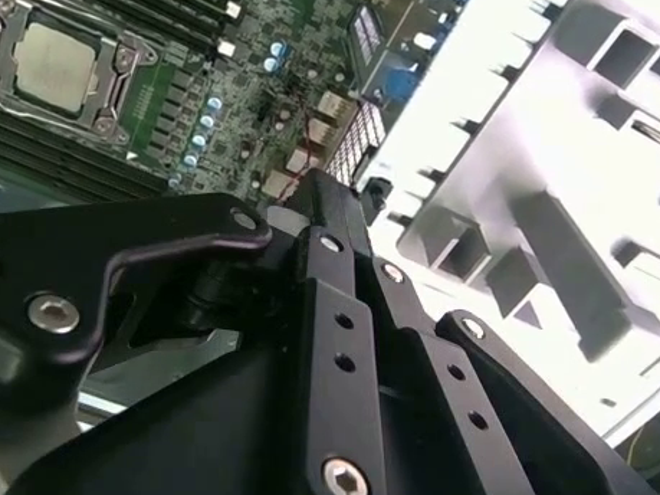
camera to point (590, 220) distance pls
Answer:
16.0 inches.
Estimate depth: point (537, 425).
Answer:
4.2 inches.
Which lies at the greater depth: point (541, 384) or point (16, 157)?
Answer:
Point (16, 157).
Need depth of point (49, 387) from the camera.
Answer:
2.7 inches.
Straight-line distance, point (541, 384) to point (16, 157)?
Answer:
13.7 inches.
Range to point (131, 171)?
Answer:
14.2 inches.
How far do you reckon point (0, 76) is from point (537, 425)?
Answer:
13.4 inches.
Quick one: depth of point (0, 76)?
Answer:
12.5 inches.
